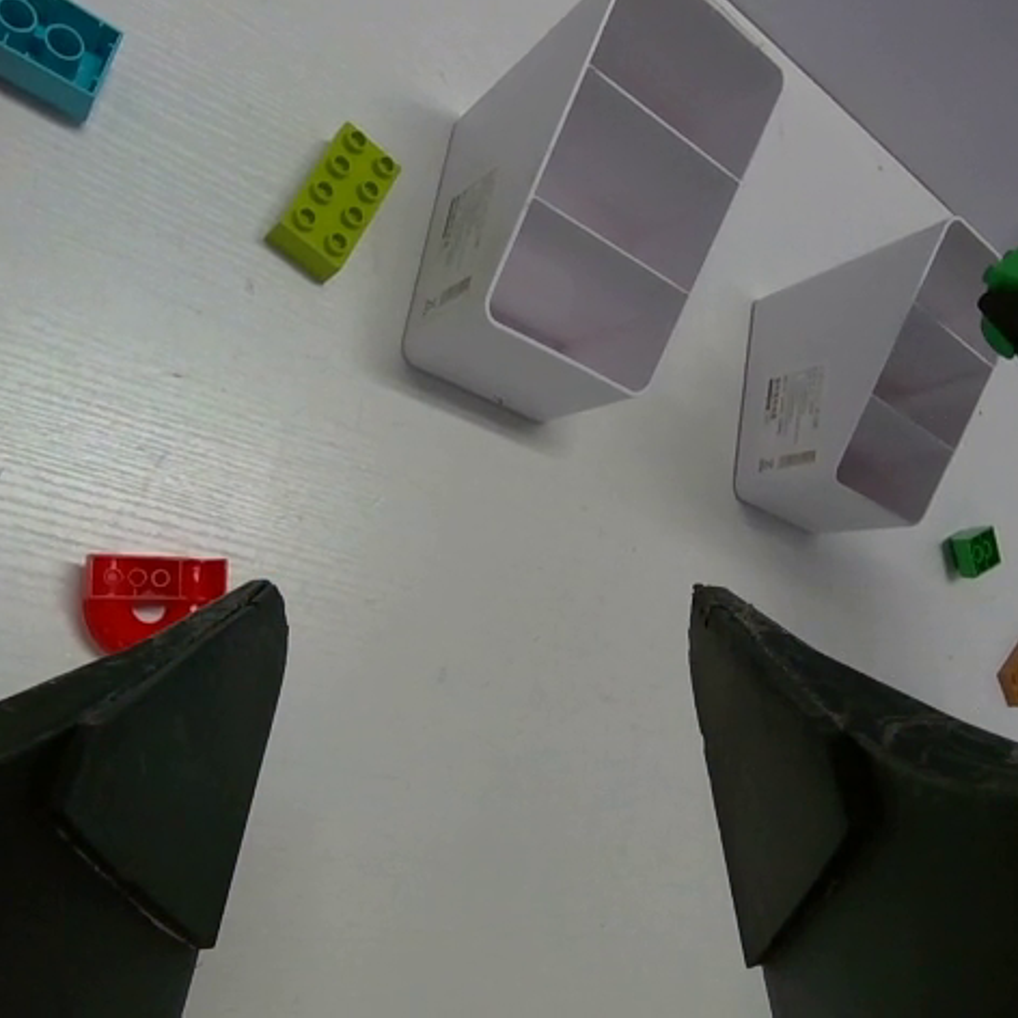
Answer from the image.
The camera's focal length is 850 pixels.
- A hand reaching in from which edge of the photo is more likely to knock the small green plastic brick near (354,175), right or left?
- left
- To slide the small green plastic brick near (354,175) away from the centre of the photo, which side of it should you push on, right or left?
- right
